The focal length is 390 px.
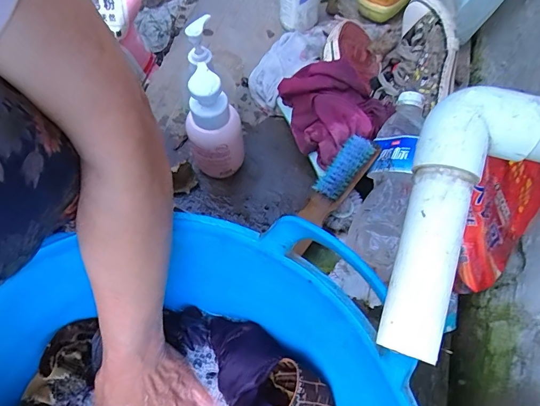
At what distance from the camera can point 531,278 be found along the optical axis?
1.218 feet

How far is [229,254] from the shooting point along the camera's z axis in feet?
1.109

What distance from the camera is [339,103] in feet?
1.669

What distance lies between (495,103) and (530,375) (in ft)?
0.932

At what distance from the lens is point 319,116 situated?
0.509 m

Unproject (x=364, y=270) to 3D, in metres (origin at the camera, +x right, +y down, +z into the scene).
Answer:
(0.060, 0.043, 0.245)

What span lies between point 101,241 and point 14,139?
0.103 metres

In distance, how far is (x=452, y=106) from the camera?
171 mm

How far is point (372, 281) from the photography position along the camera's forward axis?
0.240 meters

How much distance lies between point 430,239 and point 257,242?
0.536 ft

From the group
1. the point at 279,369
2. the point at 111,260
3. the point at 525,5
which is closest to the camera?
the point at 111,260

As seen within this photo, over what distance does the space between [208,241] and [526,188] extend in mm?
334

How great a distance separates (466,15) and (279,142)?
366 mm

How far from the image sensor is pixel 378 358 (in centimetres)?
27.0

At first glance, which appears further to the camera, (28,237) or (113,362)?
(113,362)

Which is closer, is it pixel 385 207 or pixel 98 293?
pixel 98 293

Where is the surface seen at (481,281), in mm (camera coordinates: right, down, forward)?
(249, 93, 455)

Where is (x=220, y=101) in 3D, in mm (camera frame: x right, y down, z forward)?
(-57, -116, 444)

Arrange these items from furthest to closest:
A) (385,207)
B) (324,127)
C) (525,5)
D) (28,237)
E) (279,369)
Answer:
(525,5) → (324,127) → (385,207) → (279,369) → (28,237)

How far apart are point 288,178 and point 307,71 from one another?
0.151m

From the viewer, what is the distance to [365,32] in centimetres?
64.5

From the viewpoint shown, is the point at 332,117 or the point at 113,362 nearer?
the point at 113,362

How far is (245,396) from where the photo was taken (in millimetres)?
343
